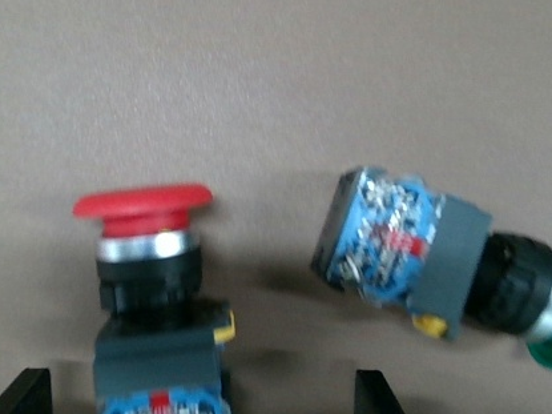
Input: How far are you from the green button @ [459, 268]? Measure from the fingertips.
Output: The green button @ [459, 268] is 0.085 meters away.
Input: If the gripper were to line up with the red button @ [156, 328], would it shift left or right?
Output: Confirmed: left.
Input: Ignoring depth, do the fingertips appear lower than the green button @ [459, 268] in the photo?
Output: Yes.
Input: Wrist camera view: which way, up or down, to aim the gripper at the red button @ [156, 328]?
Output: In the picture, up.
